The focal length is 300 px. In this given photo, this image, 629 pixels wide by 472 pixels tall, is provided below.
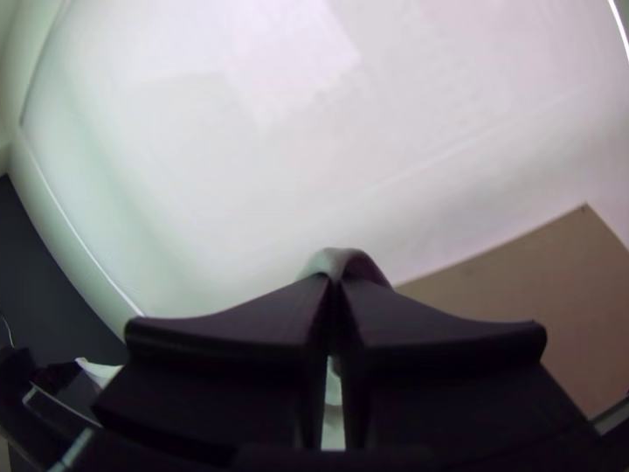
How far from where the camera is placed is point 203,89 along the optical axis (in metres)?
0.569

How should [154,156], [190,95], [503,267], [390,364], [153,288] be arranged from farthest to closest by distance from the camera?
[153,288] > [154,156] > [190,95] > [503,267] > [390,364]

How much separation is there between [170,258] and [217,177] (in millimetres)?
380

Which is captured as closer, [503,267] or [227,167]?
[503,267]

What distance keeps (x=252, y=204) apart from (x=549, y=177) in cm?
68.0

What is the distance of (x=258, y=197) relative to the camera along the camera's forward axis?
684 millimetres

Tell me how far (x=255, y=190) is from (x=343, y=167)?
215 mm

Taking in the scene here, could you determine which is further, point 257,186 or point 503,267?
point 257,186

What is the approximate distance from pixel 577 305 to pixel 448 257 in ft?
1.097

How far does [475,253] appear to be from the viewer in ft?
2.017

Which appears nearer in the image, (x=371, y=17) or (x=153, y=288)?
(x=371, y=17)

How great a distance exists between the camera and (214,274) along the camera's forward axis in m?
0.868

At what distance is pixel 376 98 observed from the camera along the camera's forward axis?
503 millimetres

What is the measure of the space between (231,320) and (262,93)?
0.586m

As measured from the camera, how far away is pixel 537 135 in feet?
1.474

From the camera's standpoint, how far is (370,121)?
53.0cm

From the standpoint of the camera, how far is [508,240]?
554mm

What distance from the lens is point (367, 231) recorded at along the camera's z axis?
2.162ft

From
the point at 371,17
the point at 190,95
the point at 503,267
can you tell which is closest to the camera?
the point at 371,17

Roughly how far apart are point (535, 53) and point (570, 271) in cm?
40.9

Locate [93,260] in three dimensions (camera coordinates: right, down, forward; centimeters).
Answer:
(-100.0, 14.7, 109.2)

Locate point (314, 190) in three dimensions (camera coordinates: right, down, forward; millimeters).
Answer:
(-1, -96, 640)

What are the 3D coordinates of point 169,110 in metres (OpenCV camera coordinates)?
(-0.353, -0.288, 0.615)
